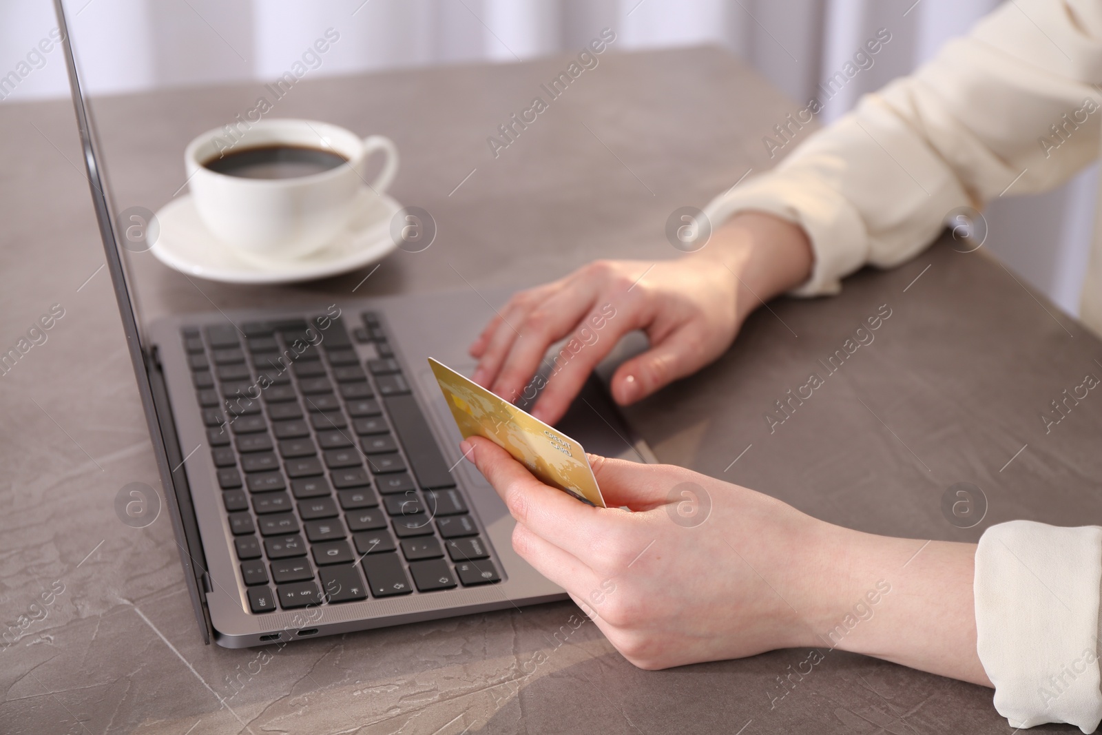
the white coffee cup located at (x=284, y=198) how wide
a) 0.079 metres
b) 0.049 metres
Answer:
a
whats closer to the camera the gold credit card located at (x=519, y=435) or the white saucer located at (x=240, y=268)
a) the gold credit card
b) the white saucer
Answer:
a
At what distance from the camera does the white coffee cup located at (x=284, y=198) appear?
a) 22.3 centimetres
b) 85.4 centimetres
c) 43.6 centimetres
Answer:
b
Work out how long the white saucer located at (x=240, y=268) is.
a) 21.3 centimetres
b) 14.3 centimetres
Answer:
b
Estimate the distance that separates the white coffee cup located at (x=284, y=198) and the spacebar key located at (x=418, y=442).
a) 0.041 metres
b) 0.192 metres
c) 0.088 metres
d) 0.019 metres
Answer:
b
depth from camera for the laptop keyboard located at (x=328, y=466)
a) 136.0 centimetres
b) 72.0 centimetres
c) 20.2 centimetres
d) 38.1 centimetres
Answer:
b
